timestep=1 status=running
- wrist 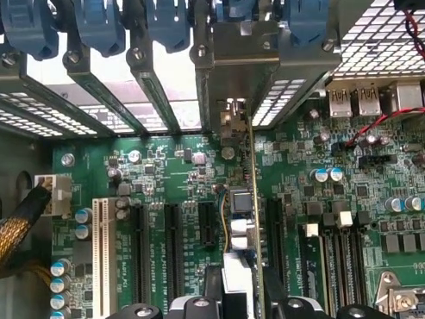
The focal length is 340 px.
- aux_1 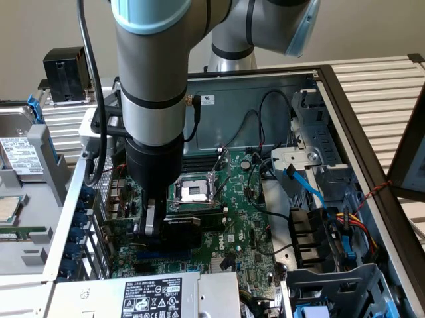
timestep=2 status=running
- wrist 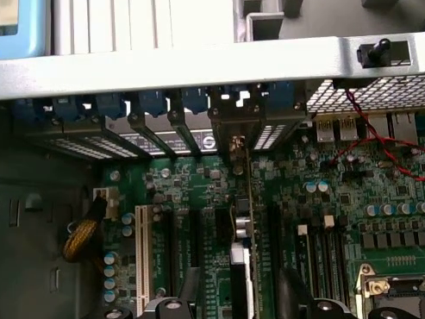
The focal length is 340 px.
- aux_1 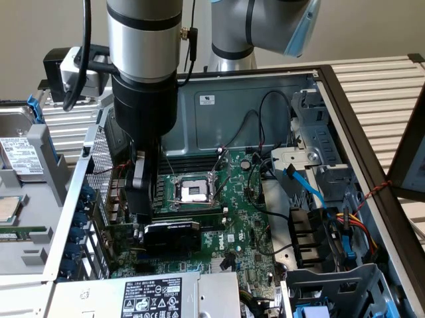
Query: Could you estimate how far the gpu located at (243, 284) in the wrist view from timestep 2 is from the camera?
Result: Approx. 19.5 centimetres
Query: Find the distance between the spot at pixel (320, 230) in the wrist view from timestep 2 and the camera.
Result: Approx. 25.7 centimetres
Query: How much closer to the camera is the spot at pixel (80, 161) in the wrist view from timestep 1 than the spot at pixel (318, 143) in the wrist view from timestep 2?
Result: 5.9 centimetres
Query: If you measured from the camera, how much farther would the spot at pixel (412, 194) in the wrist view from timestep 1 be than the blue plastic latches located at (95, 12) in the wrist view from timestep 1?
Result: Approx. 11.9 centimetres
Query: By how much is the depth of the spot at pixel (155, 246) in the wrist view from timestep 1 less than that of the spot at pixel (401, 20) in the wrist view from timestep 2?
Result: 9.1 centimetres
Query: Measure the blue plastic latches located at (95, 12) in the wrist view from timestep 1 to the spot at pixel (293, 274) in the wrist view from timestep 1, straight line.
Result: Approx. 17.7 centimetres
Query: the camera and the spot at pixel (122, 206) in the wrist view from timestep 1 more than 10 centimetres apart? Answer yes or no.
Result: Yes
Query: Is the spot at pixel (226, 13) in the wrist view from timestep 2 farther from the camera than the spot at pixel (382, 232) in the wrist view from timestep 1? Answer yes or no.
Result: Yes
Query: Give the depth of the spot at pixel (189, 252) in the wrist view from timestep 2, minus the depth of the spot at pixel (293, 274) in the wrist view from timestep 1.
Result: 6.2 centimetres
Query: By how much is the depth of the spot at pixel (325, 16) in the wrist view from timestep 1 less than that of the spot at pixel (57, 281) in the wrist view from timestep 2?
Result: 11.8 centimetres
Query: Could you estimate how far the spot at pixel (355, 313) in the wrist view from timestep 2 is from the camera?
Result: Approx. 25.4 centimetres
